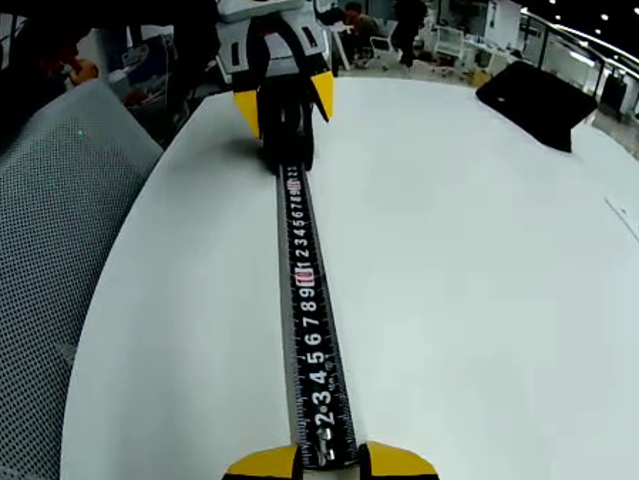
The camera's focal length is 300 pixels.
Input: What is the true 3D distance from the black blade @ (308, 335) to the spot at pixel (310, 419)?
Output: 4.5 cm
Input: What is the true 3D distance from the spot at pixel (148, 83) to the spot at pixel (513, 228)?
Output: 131.8 cm
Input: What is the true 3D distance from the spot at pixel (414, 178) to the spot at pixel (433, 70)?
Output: 423.0 cm
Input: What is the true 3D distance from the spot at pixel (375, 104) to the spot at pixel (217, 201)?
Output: 28.9 cm
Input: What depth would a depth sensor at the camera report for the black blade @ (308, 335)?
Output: 14.7 cm
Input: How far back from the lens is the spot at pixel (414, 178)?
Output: 25.9 cm
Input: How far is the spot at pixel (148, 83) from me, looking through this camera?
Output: 97.6 cm
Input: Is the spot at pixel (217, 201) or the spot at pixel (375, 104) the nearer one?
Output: the spot at pixel (217, 201)
